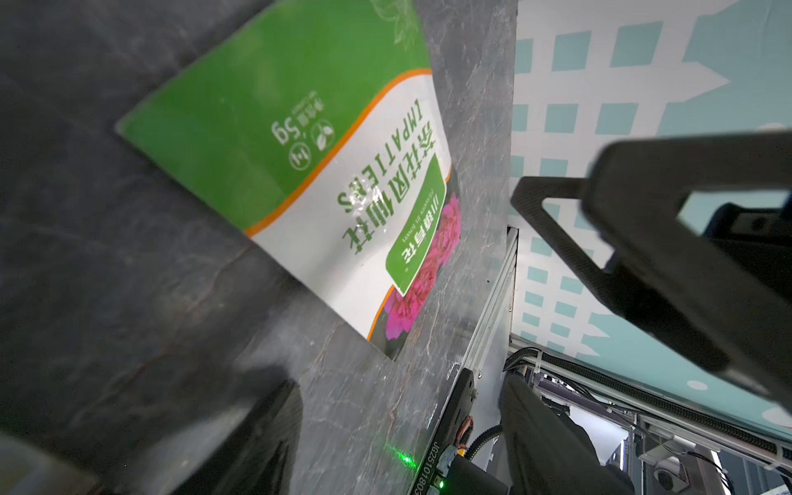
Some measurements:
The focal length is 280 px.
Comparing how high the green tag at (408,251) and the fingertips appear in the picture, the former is higher.
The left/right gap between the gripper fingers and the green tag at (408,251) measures 0.5cm right.
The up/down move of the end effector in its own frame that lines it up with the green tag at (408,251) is 1.9cm up.
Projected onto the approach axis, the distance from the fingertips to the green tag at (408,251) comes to 6.3cm.
